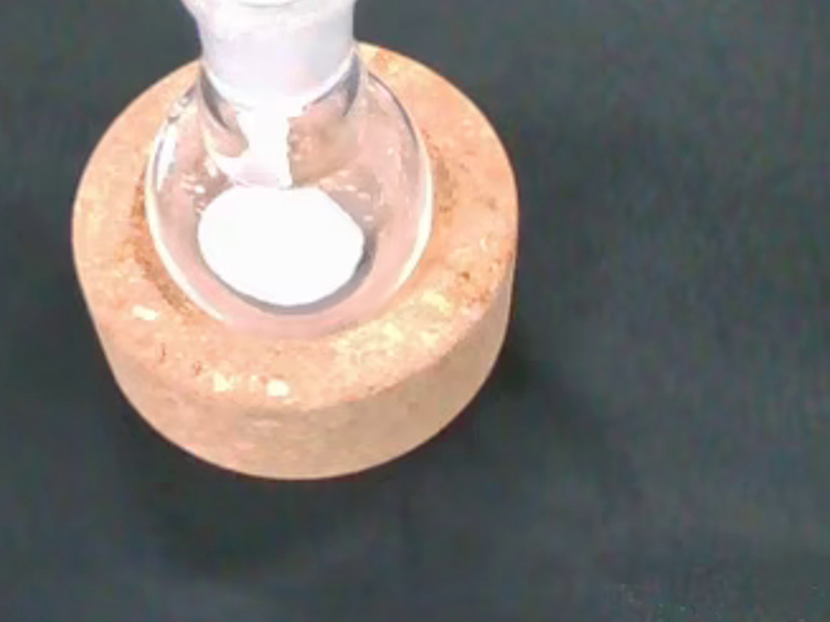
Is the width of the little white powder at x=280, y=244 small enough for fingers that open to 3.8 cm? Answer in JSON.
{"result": true}

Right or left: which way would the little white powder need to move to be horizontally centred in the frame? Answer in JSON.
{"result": "right"}

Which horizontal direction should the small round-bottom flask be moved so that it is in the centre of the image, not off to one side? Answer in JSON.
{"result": "right"}

